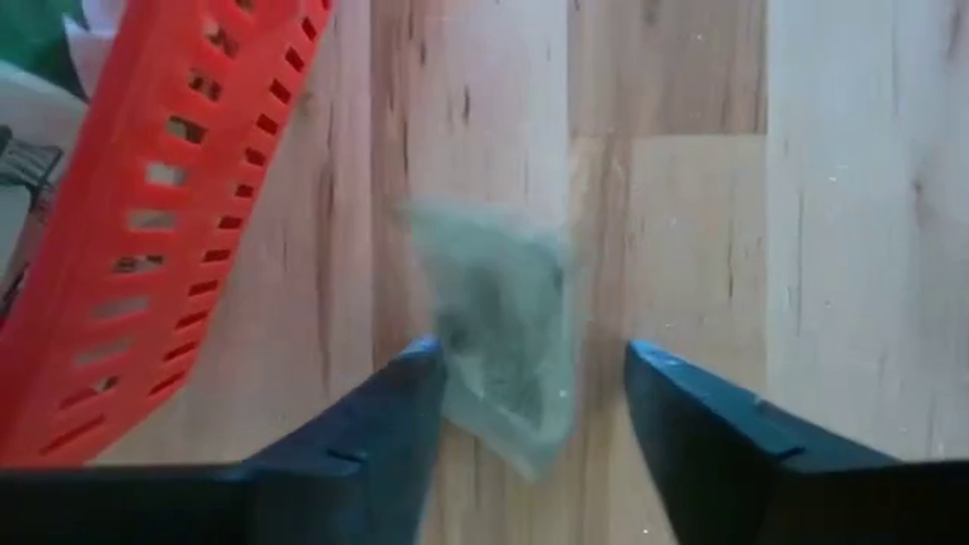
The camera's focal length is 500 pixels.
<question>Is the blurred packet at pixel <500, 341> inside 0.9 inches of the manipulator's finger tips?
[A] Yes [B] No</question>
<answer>[A]</answer>
